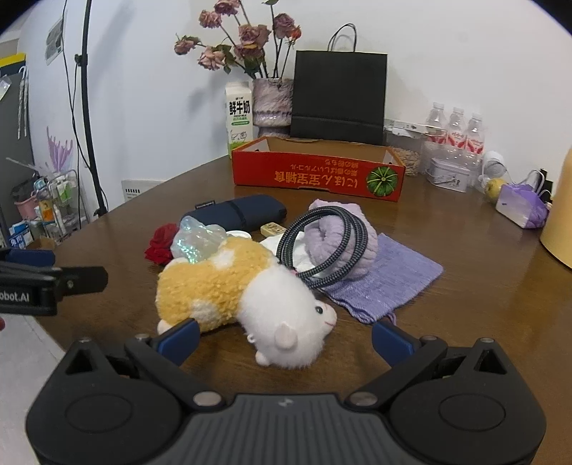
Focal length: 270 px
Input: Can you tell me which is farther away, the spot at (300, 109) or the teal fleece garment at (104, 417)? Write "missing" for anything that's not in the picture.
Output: missing
